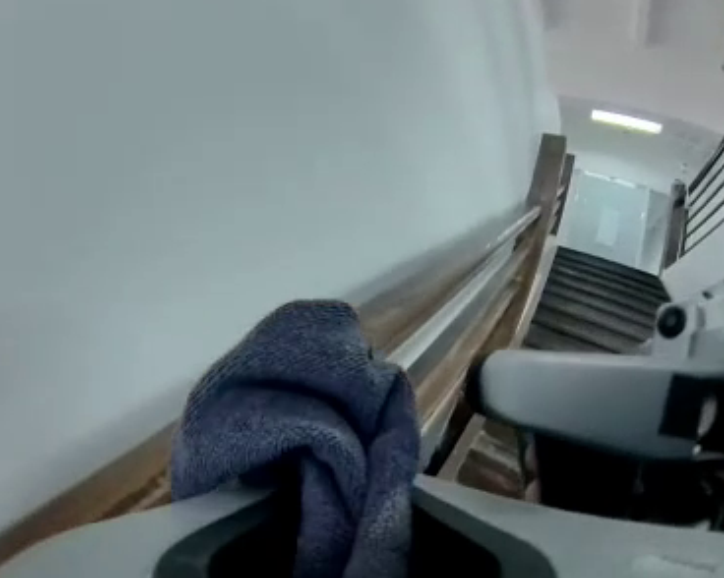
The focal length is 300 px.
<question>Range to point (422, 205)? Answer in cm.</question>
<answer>It's about 51.7 centimeters away.</answer>
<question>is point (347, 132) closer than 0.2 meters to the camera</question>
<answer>No</answer>
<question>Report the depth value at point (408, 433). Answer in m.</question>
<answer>Maybe 0.088 meters.</answer>
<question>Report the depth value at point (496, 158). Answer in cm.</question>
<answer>Approximately 82.1 centimeters.</answer>
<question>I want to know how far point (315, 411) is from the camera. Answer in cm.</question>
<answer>Somewhere near 8.9 centimeters.</answer>
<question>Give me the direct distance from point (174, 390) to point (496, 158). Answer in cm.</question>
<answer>94.9 centimeters or so.</answer>
